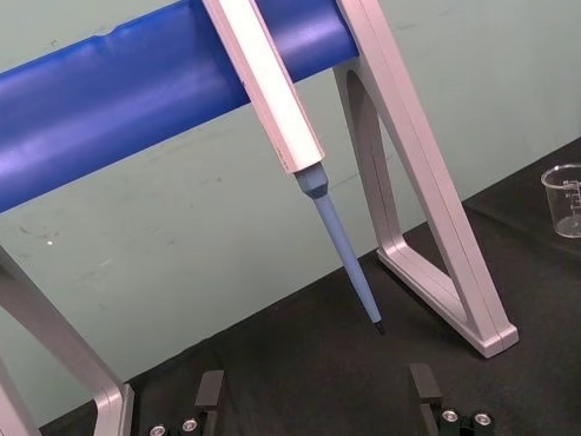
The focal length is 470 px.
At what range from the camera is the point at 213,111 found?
267mm

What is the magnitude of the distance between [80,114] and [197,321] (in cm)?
51.7

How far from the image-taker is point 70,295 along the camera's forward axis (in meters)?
0.660

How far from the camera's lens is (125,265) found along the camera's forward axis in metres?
0.666

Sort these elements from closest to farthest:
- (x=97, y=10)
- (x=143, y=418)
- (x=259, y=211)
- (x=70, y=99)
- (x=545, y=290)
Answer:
(x=70, y=99) → (x=545, y=290) → (x=143, y=418) → (x=97, y=10) → (x=259, y=211)

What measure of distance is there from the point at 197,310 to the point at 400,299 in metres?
0.431

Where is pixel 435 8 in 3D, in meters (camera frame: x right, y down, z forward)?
(0.216, -0.312, 0.681)

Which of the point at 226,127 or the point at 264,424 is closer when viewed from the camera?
the point at 264,424

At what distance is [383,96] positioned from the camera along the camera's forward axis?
260mm

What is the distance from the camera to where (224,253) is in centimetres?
70.2

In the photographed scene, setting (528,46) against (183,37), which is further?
(528,46)

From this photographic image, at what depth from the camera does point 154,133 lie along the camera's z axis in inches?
10.36

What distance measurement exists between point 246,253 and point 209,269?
0.060m

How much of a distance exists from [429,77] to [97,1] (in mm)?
477

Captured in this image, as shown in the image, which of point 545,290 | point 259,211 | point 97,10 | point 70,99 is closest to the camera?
point 70,99

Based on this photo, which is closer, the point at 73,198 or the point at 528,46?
the point at 73,198

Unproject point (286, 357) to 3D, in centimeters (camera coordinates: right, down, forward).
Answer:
(-0.3, 10.5, 35.5)

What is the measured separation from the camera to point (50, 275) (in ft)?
2.118

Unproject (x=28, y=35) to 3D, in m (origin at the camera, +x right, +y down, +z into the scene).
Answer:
(-0.312, -0.218, 0.556)

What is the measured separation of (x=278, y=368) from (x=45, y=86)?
0.788ft

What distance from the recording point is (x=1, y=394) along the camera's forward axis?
24.6cm

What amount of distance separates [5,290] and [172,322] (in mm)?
416

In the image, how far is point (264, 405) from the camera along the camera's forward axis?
12.61 inches
